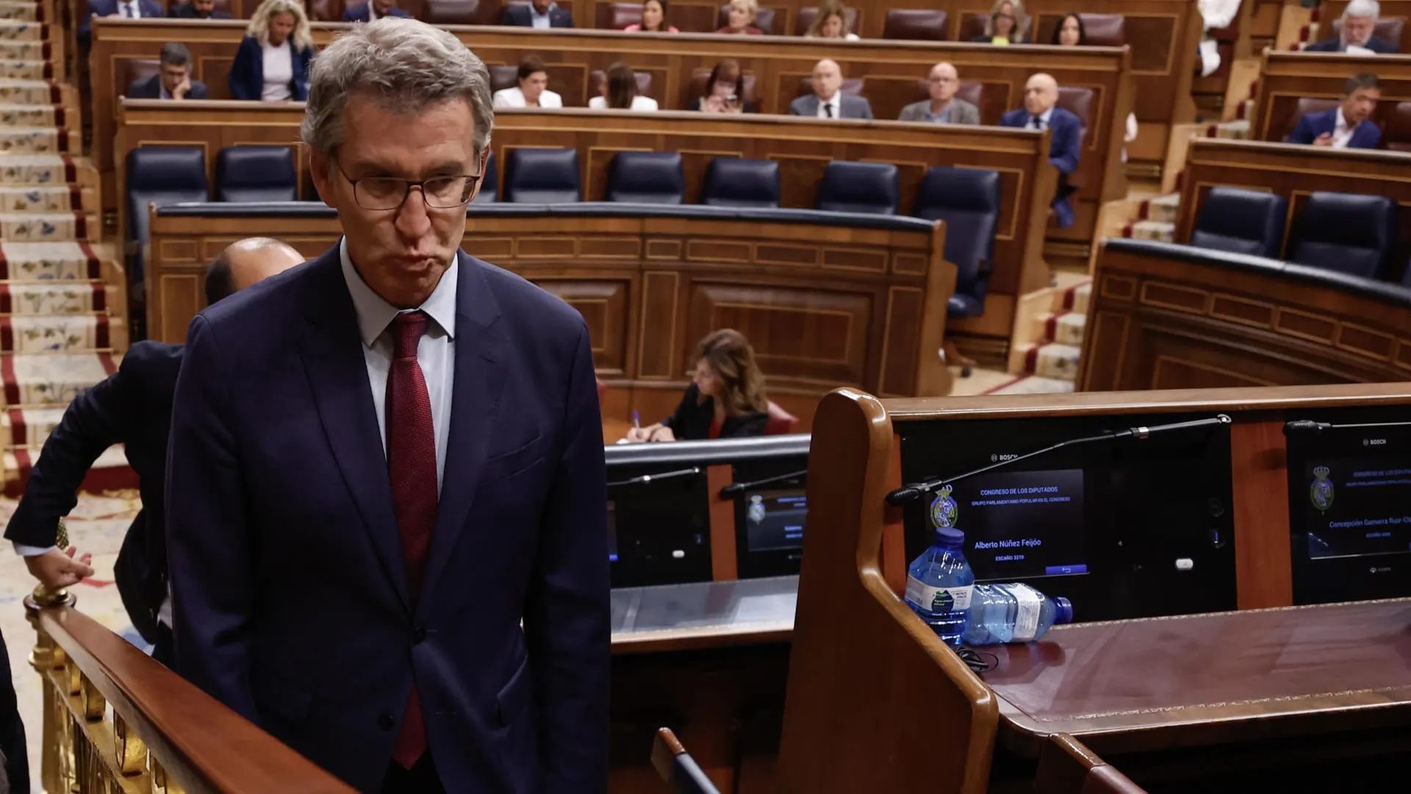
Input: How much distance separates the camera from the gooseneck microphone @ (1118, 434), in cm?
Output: 247.0 cm
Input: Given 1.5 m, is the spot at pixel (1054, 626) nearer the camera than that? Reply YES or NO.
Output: NO
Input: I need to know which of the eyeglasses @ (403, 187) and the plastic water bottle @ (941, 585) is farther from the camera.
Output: The plastic water bottle
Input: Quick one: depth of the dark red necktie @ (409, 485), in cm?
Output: 192.3 cm
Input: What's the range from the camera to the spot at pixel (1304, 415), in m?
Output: 2.585 m
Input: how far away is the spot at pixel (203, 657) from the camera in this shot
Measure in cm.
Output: 189.3 cm
